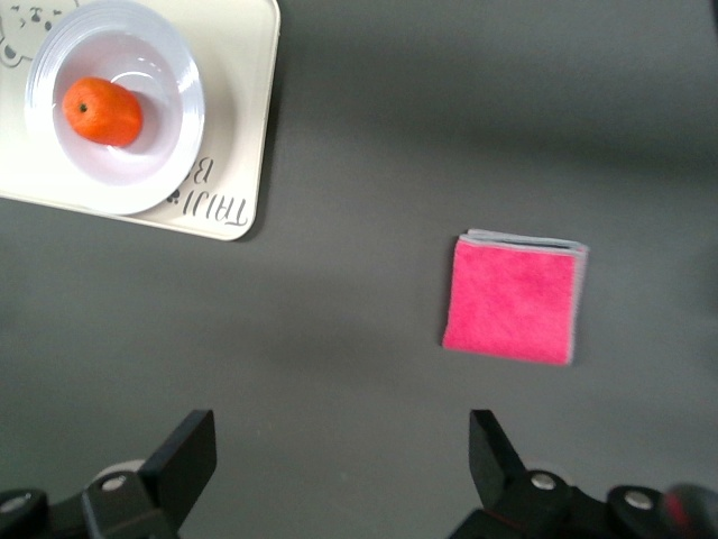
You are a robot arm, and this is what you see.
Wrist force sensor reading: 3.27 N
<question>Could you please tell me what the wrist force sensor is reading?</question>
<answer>The wrist force sensor is reading 3.27 N.</answer>
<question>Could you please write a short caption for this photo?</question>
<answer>An orange fruit sits in a white dish on a cream tray, with a folded pink cloth nearby on a grey surface.</answer>
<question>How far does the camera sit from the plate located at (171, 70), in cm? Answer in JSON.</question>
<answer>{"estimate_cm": 46}</answer>
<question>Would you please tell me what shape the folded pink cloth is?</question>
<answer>The folded pink cloth is roughly square.</answer>
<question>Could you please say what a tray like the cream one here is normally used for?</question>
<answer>Carrying food and dishes</answer>
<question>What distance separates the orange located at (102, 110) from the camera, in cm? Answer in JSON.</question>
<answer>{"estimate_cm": 45}</answer>
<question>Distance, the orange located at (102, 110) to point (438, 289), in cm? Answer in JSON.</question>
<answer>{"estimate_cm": 39}</answer>
